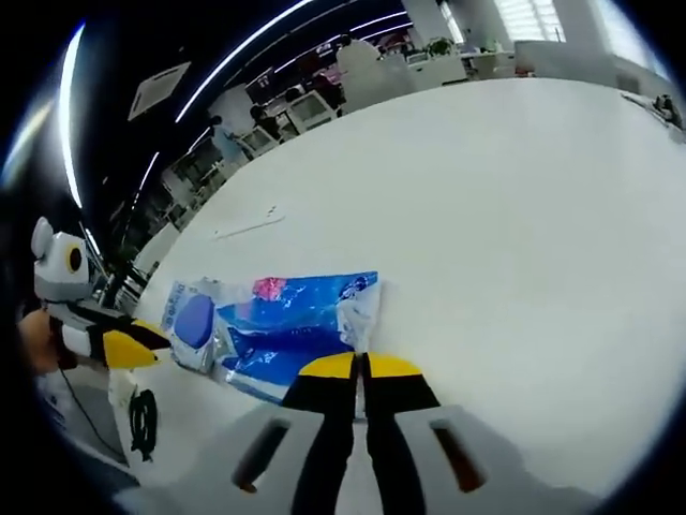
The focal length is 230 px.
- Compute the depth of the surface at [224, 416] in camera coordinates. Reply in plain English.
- The surface at [224, 416] lies at roughly 13.1 cm from the camera.
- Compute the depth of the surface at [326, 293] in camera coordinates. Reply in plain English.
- The surface at [326, 293] lies at roughly 16.8 cm from the camera.
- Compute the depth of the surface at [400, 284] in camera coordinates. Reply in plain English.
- The surface at [400, 284] lies at roughly 15.8 cm from the camera.
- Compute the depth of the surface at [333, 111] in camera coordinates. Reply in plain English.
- The surface at [333, 111] lies at roughly 213.1 cm from the camera.
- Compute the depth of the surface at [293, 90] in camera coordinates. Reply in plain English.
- The surface at [293, 90] lies at roughly 259.1 cm from the camera.
